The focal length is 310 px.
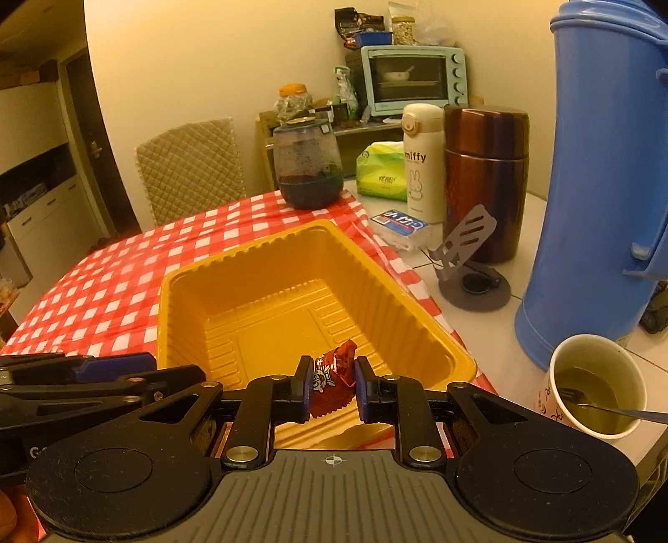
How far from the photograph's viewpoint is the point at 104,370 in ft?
0.463

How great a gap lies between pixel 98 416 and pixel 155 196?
50.18 inches

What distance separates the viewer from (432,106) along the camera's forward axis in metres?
0.374

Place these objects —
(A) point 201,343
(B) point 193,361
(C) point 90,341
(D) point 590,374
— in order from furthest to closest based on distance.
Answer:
1. (C) point 90,341
2. (A) point 201,343
3. (B) point 193,361
4. (D) point 590,374

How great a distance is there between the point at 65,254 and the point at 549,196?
3058 mm

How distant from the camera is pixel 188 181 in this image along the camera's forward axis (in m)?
1.113

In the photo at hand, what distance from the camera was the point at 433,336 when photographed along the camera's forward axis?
21.1cm

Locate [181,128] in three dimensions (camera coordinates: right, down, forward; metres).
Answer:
(-0.597, -0.632, 1.013)

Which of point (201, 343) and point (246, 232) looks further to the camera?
point (246, 232)

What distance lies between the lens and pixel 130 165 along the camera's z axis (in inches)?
46.91

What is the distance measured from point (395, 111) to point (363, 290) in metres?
1.050

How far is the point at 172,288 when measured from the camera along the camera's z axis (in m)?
0.320

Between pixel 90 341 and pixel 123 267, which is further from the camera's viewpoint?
pixel 123 267

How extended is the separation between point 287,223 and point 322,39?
1138 millimetres

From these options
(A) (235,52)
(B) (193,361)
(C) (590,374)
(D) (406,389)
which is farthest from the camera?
(A) (235,52)

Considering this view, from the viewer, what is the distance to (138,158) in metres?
0.994

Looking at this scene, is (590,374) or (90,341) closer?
(590,374)

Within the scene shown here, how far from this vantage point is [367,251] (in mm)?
414

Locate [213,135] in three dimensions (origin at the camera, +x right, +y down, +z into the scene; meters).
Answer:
(-0.468, -0.604, 1.058)

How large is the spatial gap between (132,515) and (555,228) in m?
0.286

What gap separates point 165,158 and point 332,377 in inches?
49.59

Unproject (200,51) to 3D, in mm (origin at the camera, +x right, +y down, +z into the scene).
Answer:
(-585, -1050, 989)

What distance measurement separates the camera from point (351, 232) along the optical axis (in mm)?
462
